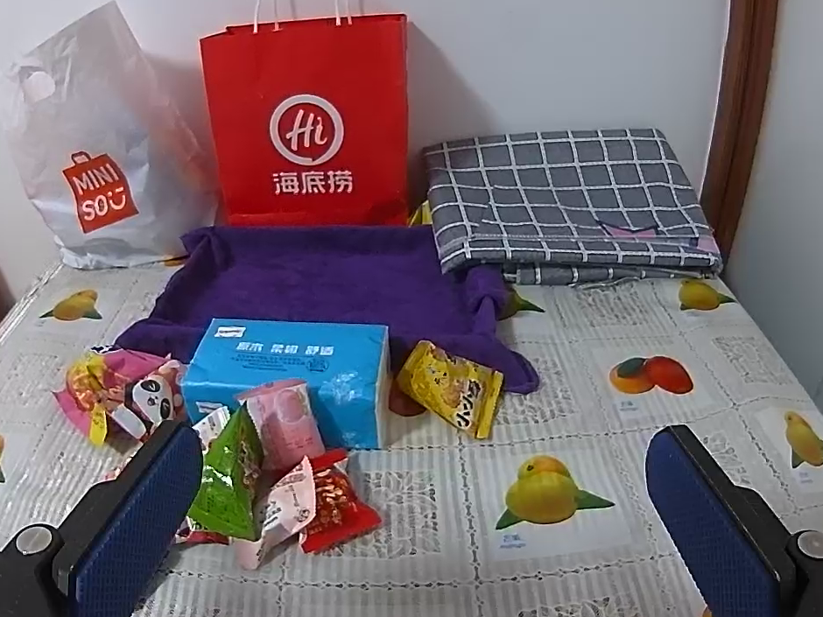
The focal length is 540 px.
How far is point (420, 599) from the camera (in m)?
0.290
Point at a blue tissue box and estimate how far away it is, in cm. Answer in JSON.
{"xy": [343, 363], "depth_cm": 39.5}
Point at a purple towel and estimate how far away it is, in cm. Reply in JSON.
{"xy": [377, 276], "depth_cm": 60.1}
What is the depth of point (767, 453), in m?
0.362
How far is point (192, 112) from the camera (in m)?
0.670
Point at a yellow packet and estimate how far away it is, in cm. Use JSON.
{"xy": [450, 387], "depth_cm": 40.7}
